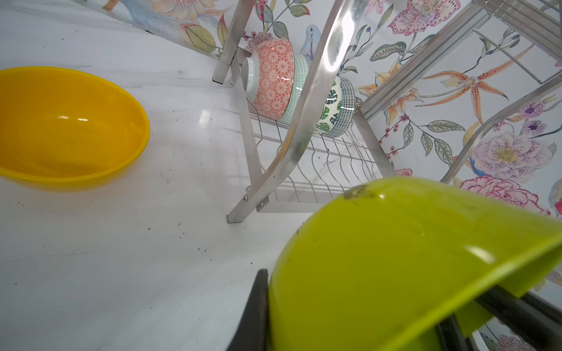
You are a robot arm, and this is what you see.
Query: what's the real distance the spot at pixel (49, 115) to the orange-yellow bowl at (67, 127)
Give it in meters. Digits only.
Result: 0.014
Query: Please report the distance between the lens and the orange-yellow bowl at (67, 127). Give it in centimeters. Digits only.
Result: 19.4
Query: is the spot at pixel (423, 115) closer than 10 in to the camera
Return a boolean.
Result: false
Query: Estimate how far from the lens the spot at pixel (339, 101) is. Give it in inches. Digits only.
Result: 13.4
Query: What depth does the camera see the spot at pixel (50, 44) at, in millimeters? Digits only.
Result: 244
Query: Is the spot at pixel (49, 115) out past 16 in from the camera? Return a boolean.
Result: false
